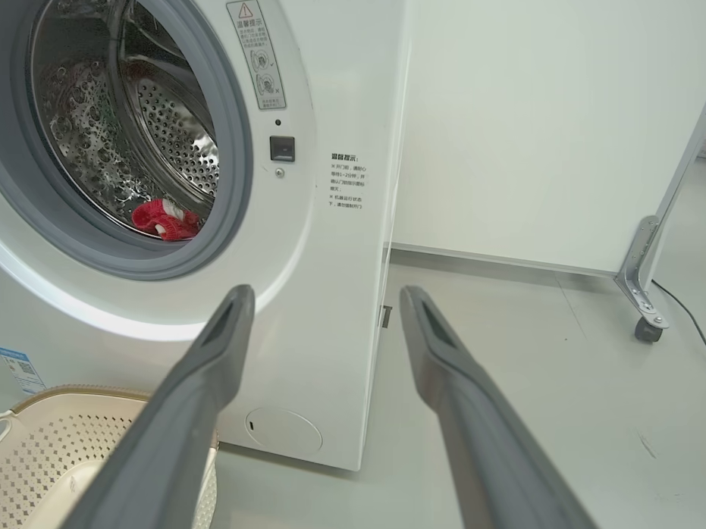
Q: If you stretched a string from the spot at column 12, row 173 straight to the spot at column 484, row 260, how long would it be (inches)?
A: 36.9 inches
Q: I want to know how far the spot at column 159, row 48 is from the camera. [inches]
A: 23.0 inches
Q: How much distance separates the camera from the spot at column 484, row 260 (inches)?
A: 38.6 inches
